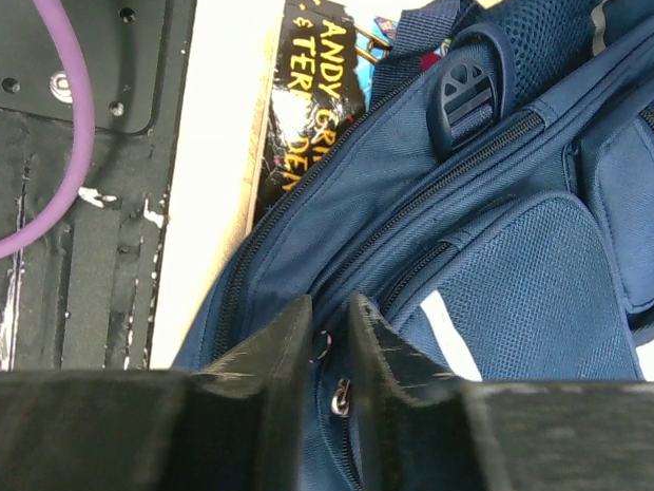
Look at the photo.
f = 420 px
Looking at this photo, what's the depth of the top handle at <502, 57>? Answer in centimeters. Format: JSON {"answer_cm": 18.2}
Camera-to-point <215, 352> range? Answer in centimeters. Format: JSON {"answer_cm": 16.1}
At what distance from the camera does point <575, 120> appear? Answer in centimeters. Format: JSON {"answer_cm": 18.7}
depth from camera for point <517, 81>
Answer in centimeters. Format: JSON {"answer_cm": 18.9}
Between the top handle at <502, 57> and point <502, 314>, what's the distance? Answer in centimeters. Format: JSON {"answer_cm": 11.2}
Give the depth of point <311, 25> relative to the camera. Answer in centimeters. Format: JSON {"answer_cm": 19.7}
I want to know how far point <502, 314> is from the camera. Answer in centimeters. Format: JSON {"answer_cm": 16.8}
